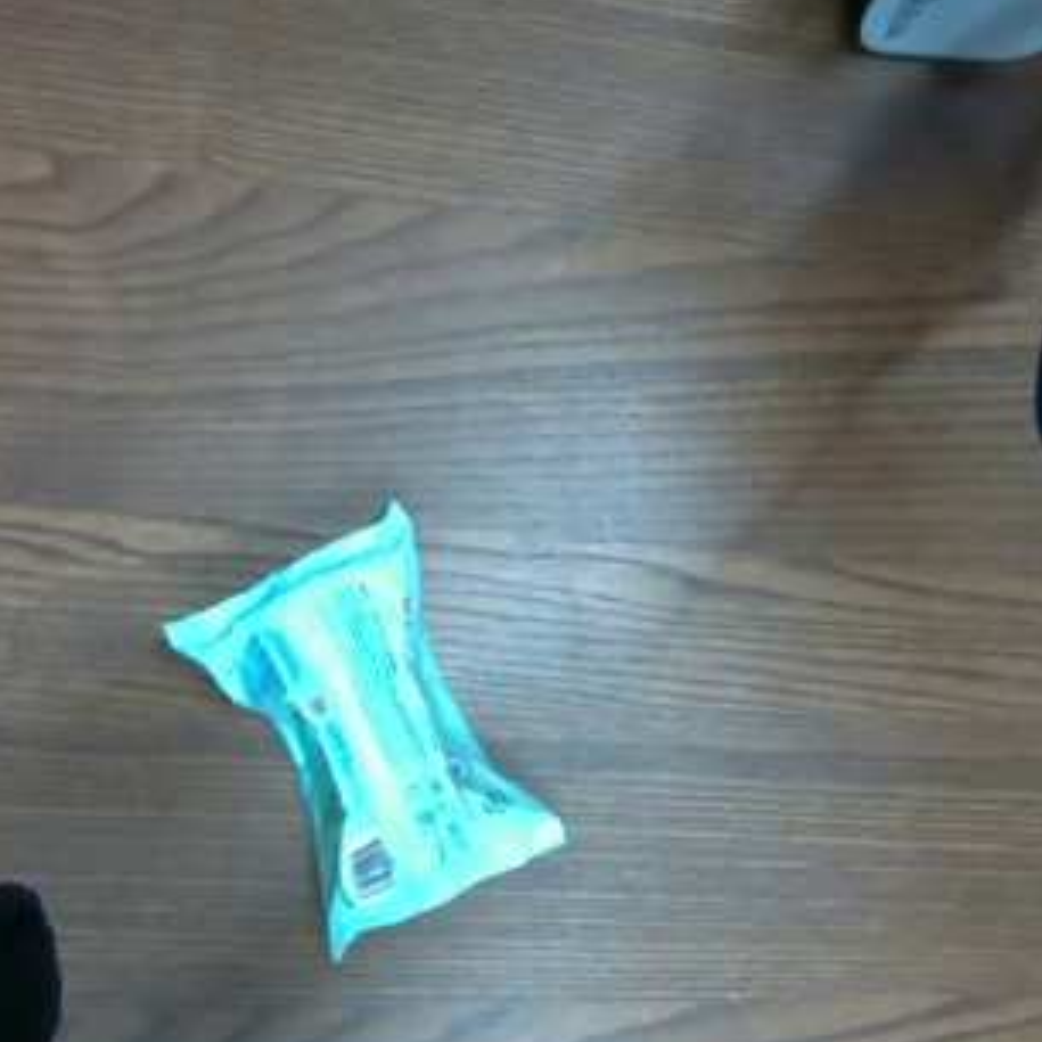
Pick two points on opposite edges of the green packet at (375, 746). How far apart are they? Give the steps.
True span ≈ 11.9 cm
Edge pixels: (284, 570), (453, 894)
Span in pixels = sqrt((453 - 284)^2 + (894 - 570)^2) = 365 px
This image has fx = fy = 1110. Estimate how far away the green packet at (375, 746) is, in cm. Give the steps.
Depth = focal length * true span / span in pixels = 1110 * 11.9 / 365 = 36.2 cm
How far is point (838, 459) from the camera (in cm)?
43.1
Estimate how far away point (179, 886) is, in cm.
36.6
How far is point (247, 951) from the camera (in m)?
0.368
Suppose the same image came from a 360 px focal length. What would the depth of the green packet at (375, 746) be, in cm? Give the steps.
Depth = focal length * true span / span in pixels = 360 * 11.9 / 365 = 11.7 cm
